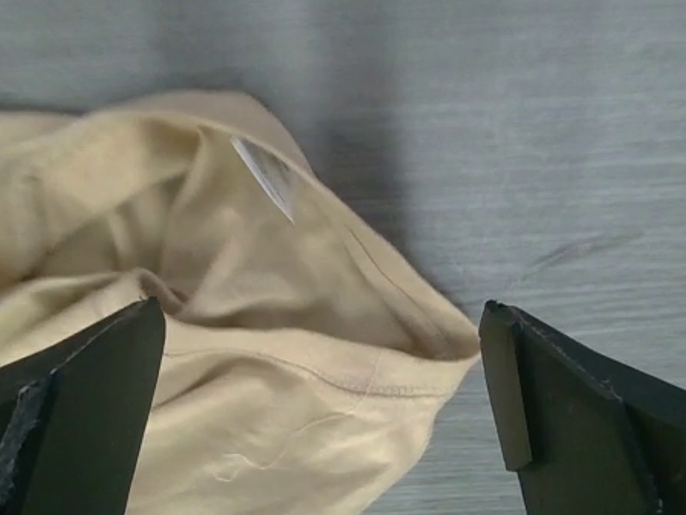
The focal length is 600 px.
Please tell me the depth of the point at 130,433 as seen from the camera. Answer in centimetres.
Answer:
It's 13 cm away.
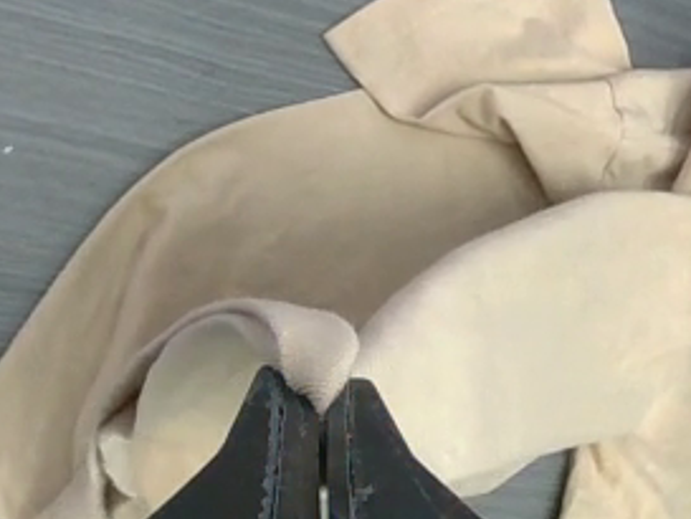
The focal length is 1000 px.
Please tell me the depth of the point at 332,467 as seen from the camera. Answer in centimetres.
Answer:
It's 10 cm away.
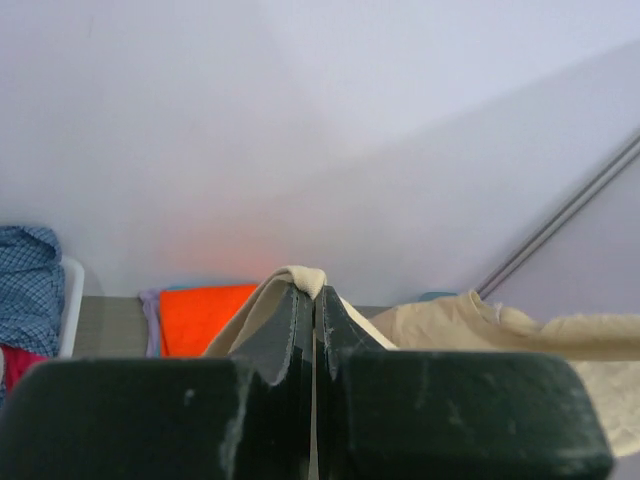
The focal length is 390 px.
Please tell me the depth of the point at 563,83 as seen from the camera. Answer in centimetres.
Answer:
It's 63 cm away.
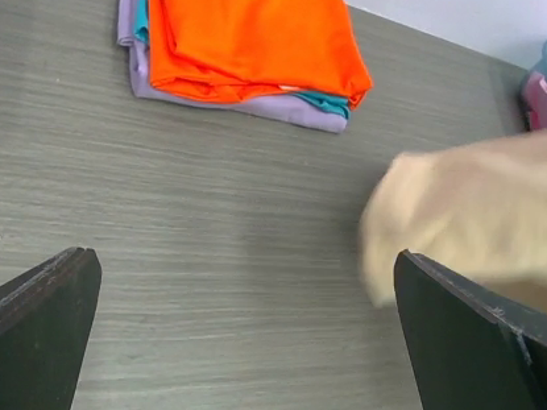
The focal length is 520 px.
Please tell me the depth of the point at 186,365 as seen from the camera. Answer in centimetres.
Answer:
It's 38 cm away.
